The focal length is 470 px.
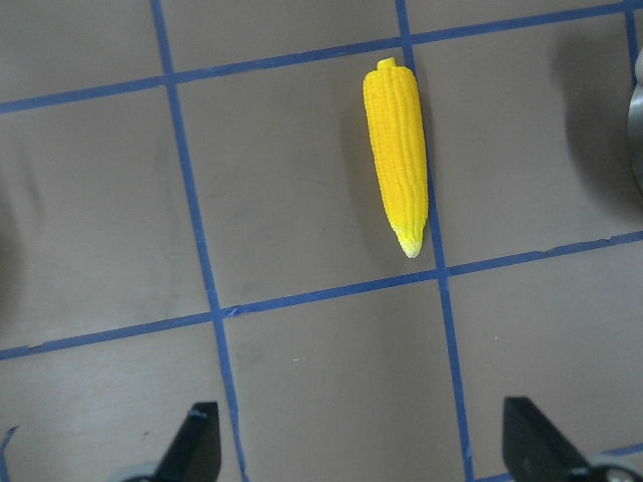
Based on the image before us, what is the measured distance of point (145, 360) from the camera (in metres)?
0.474

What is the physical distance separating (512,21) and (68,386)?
57.8 cm

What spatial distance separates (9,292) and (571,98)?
596 millimetres

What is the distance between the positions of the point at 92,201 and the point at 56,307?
0.371 ft

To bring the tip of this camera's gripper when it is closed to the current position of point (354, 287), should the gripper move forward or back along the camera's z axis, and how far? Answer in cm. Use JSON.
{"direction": "forward", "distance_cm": 32.0}

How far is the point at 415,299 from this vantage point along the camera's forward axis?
485mm

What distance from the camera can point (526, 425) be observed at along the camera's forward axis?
128mm

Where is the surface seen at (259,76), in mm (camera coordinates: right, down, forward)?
(-61, -161, 453)

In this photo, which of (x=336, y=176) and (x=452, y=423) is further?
(x=452, y=423)

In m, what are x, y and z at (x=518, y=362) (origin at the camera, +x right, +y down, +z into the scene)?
(0.210, 0.128, 0.499)

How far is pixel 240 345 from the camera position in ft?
1.571

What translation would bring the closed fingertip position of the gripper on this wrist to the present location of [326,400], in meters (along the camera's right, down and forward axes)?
(-0.009, 0.108, 0.330)

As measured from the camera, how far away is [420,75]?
46.2 cm

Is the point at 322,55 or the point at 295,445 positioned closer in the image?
the point at 322,55

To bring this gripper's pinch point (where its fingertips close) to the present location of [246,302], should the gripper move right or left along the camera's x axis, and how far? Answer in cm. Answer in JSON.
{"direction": "left", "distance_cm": 9.0}

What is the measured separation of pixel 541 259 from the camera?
48.9 cm

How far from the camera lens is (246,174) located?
462 millimetres

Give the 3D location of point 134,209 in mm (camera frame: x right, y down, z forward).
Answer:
(-185, -33, 459)

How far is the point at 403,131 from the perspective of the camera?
1.387ft

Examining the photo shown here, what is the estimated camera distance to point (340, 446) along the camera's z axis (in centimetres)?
49.6

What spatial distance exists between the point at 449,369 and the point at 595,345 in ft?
0.531

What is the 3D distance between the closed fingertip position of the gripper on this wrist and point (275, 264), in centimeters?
32.0

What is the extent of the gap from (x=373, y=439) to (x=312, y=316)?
0.149 meters

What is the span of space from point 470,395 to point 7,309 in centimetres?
48.2

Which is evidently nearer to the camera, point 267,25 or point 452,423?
point 267,25
